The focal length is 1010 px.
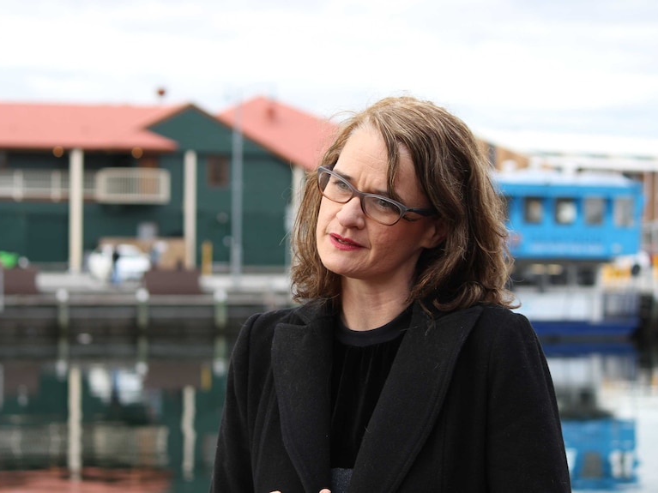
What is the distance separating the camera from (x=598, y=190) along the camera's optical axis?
89.1 ft

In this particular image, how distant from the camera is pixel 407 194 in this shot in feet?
6.63

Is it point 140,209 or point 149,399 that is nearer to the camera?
point 149,399

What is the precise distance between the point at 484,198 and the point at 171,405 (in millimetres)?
15201

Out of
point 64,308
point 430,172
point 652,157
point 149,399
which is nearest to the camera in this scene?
point 430,172

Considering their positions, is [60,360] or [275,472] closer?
[275,472]

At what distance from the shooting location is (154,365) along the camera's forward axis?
21208 mm

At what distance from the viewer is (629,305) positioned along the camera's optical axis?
88.7 ft

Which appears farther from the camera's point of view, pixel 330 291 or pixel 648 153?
pixel 648 153

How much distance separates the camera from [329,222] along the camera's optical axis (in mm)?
2072

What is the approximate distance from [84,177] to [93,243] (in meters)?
2.79

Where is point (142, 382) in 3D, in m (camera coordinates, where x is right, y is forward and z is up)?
(-3.49, 18.94, -2.56)

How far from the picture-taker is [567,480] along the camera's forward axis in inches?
75.7

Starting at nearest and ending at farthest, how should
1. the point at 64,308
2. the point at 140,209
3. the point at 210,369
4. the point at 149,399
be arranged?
the point at 149,399 → the point at 210,369 → the point at 64,308 → the point at 140,209

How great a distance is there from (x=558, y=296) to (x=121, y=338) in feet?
35.9

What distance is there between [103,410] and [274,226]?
2330 centimetres

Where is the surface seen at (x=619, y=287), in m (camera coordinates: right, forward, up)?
(8.20, 28.46, -1.16)

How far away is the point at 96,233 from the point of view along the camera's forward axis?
3861cm

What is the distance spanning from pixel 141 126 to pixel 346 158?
128ft

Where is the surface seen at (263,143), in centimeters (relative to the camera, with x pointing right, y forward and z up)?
(-259, 4003, 408)

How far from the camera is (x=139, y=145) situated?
3901 centimetres

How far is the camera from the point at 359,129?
2.08 meters

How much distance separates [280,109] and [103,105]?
776cm
